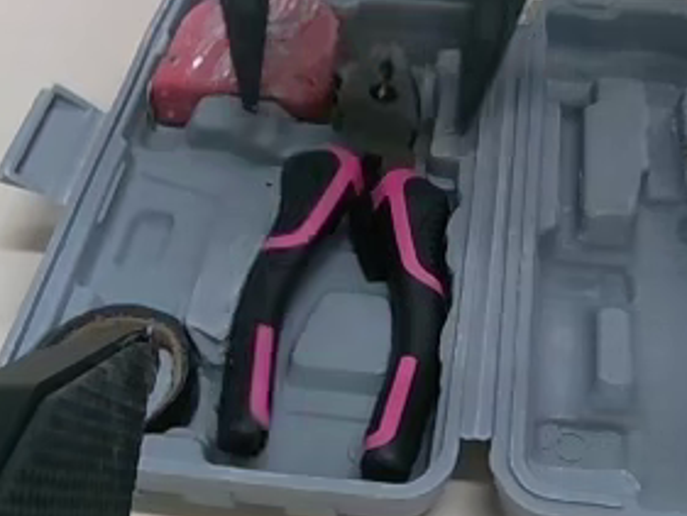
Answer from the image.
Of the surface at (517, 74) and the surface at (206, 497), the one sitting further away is the surface at (517, 74).
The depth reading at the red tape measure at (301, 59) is 32.0 centimeters.
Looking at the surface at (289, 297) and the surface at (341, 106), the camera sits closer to the surface at (289, 297).
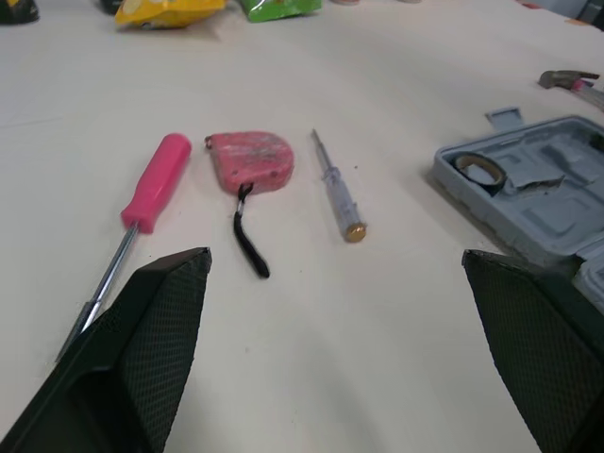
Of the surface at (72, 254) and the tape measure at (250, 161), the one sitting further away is the tape measure at (250, 161).
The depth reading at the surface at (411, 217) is 25.3 centimeters.
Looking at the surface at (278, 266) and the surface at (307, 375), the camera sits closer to the surface at (307, 375).
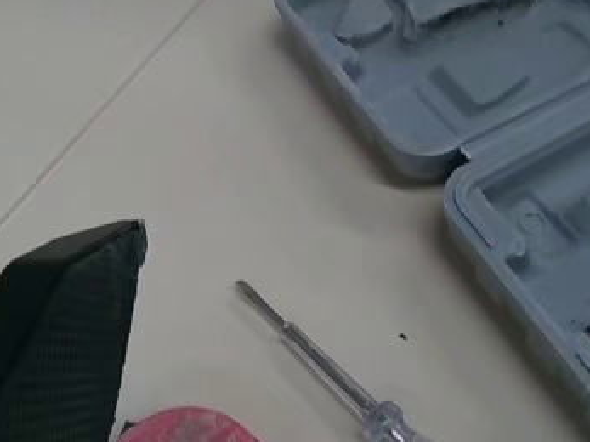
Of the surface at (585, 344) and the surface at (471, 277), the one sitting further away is the surface at (471, 277).
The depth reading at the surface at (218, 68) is 29.5 centimeters.
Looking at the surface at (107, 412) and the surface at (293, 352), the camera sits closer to the surface at (107, 412).
